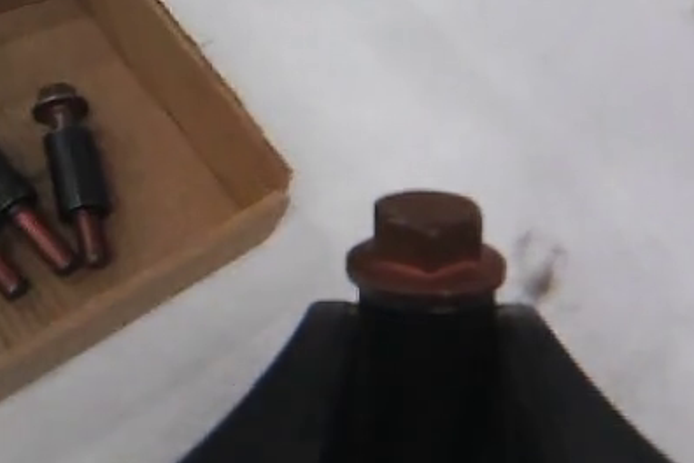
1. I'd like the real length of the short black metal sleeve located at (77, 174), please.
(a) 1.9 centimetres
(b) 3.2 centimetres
(b)
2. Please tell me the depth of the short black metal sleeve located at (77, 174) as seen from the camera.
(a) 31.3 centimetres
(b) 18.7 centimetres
(a)
